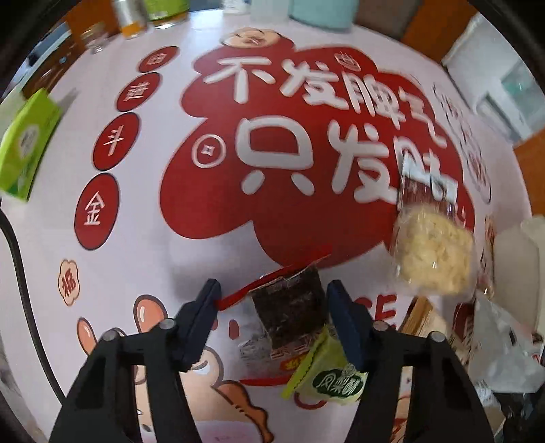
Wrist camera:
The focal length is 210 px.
How far does the spot at x=330, y=71 lie from the point of view of this shot in inches? -> 7
Say which is more distant from the camera: the spot at x=346, y=78 or the spot at x=109, y=313. -> spot at x=346, y=78
If you measured straight from the spot at x=355, y=86 to the spot at x=438, y=155 with a ruler, what would you get in inches? -> 5
Can you tell how far the spot at x=355, y=86 is from the camera in inches? -> 7
The spot at x=357, y=120: less than 10 inches from camera? Answer yes or no. -> yes
